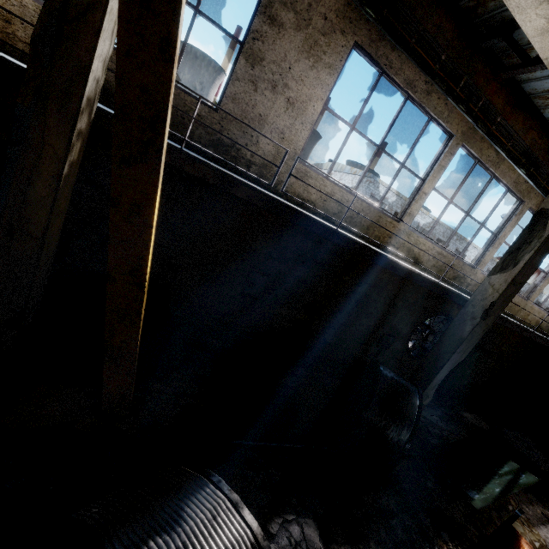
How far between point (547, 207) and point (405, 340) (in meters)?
6.13

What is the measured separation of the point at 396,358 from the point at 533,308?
6851 millimetres

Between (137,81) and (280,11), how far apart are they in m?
5.23

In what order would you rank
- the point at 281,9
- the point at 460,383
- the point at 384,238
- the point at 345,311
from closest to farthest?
1. the point at 281,9
2. the point at 384,238
3. the point at 345,311
4. the point at 460,383

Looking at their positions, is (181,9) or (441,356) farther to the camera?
(441,356)

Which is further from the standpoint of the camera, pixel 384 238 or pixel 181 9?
pixel 384 238

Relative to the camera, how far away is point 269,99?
577 centimetres

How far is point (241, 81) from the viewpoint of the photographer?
550cm

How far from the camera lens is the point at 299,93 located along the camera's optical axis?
5.89m

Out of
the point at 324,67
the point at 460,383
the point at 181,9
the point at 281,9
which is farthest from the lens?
the point at 460,383

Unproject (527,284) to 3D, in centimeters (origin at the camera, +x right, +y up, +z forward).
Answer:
(4534, -176, 4909)

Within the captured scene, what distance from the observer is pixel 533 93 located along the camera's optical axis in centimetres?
734

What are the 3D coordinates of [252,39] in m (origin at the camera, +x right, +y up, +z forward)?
(-0.42, 4.52, 5.27)

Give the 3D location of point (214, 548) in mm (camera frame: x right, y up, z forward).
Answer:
(-376, -1703, 1706)

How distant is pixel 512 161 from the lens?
322 inches

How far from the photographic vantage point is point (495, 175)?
8375 millimetres

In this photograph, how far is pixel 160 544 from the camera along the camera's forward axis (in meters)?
1.63

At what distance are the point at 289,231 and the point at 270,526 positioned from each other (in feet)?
18.6

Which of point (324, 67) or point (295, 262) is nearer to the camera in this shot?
point (324, 67)

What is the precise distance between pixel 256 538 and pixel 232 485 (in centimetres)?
281

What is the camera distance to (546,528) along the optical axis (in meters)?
6.86

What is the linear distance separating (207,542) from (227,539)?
0.14m

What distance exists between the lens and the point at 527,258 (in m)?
5.53
